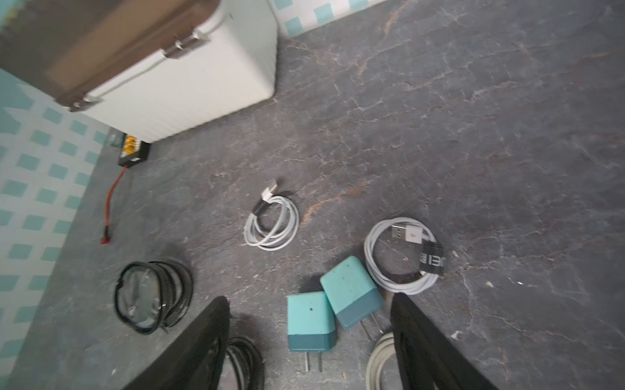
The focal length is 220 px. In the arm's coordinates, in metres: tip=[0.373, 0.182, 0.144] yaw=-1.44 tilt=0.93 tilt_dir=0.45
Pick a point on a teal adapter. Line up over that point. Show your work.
Teal adapter: at (350, 289)
Going straight down, the gripper lands at: (358, 302)
Gap right in the picture ≈ -0.007 m
Gap up in the picture ≈ 0.010 m
Picture right, in the arm's axes = (cos(yaw), sin(yaw)) = (cos(-1.44), sin(-1.44)) = (0.130, -0.991)
Picture up, in the arm's axes = (-sin(yaw), cos(yaw)) = (0.991, 0.130)
Move = gap right * picture right + gap up * picture up = -0.007 * (0.130, -0.991) + 0.010 * (0.991, 0.130) = (0.009, 0.008) m
Target = tip + move = (0.373, 0.182) + (0.009, 0.008) = (0.382, 0.190) m
Distance to move = sqrt(0.009^2 + 0.008^2) = 0.012 m
Lined up already (within 0.02 m)? 0.012 < 0.02, so yes
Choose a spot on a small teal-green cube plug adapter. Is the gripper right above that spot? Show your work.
Small teal-green cube plug adapter: at (311, 324)
Going straight down, the gripper lands at: (358, 302)
Gap right in the picture ≈ -0.046 m
Gap up in the picture ≈ -0.018 m
Picture right, in the arm's axes = (cos(yaw), sin(yaw)) = (cos(-1.44), sin(-1.44)) = (0.130, -0.991)
Picture up, in the arm's axes = (-sin(yaw), cos(yaw)) = (0.991, 0.130)
Move = gap right * picture right + gap up * picture up = -0.046 * (0.130, -0.991) + (-0.018) * (0.991, 0.130) = (-0.024, 0.043) m
Target = tip + move = (0.373, 0.182) + (-0.024, 0.043) = (0.349, 0.225) m
Distance to move = sqrt((-0.024)^2 + 0.043^2) = 0.049 m
Lined up (within 0.02 m)? 0.049 >= 0.02, so no
